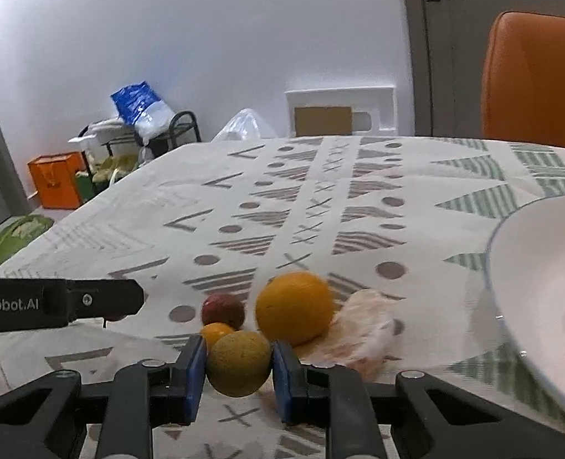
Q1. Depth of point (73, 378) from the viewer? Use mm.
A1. 80 mm

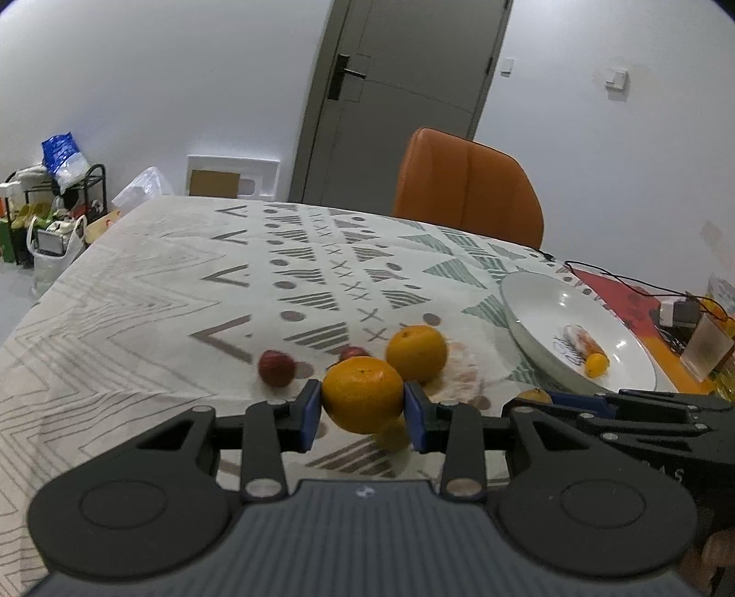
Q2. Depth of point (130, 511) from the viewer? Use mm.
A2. 44 mm

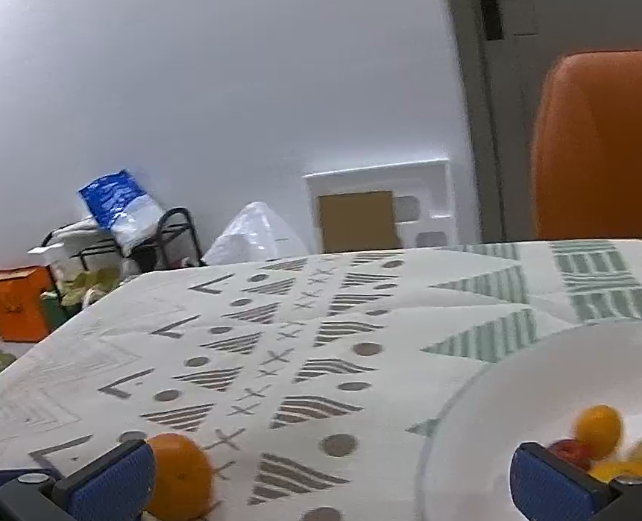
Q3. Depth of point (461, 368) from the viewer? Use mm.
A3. 310 mm

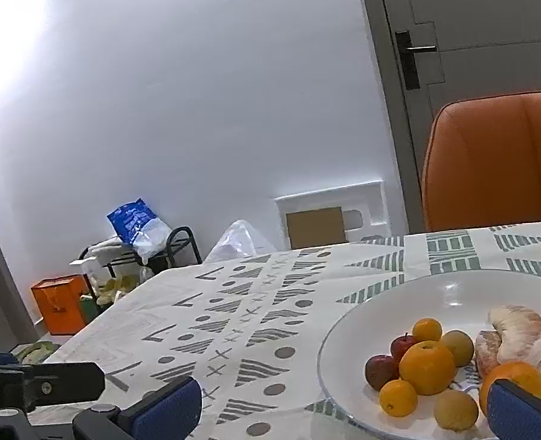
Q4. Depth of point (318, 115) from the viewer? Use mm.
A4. 1771 mm

